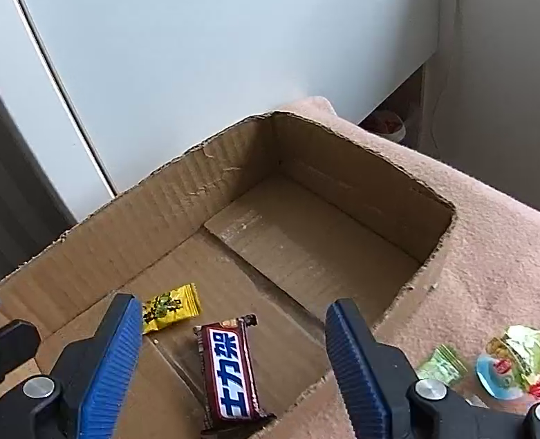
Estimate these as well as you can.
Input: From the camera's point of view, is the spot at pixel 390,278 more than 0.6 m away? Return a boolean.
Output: False
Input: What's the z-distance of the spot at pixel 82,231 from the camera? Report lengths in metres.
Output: 0.254 m
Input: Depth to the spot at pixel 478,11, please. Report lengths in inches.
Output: 22.8 in
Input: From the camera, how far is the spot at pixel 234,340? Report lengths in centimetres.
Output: 23.2 cm
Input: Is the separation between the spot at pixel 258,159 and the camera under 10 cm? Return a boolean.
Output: False
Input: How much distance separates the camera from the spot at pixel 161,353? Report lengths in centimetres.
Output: 25.1 cm
